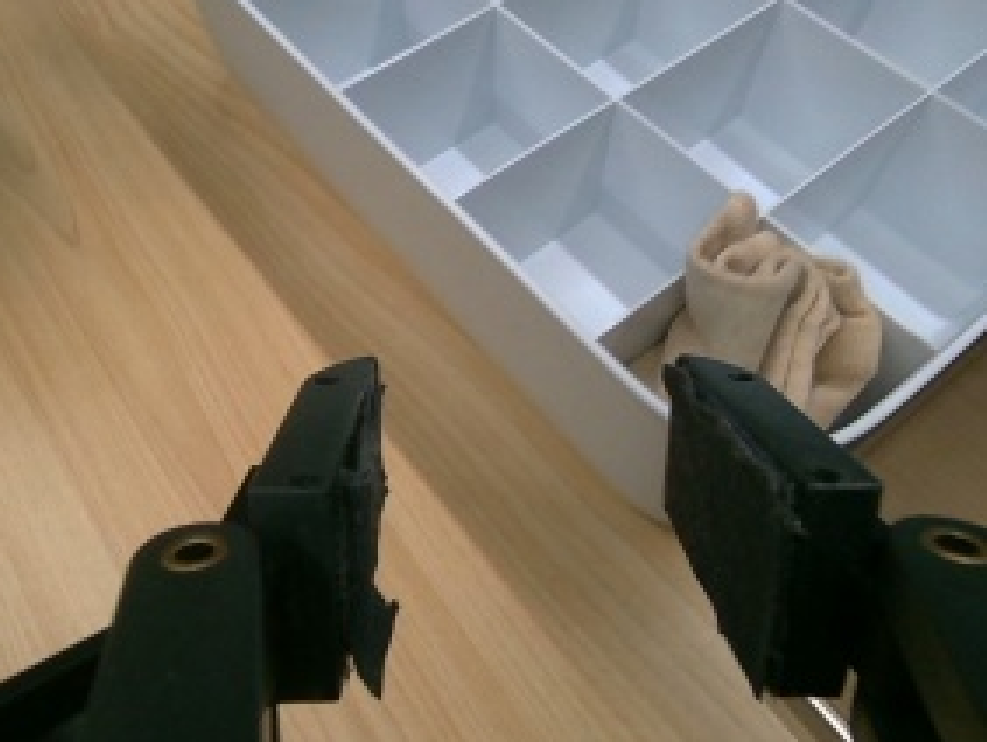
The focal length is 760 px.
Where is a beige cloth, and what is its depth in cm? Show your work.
Pixel: (778, 316)
Edges: (686, 284), (872, 374)
Span in the image = sqrt((872 - 686)^2 + (374 - 284)^2) = 207 px
True span ≈ 5.8 cm
Distance from the camera = focal length * true span / span in the image = 760 * 5.8 / 207 = 21.3 cm
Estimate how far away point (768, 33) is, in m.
0.273
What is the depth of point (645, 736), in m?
0.209
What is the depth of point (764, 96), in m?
0.291
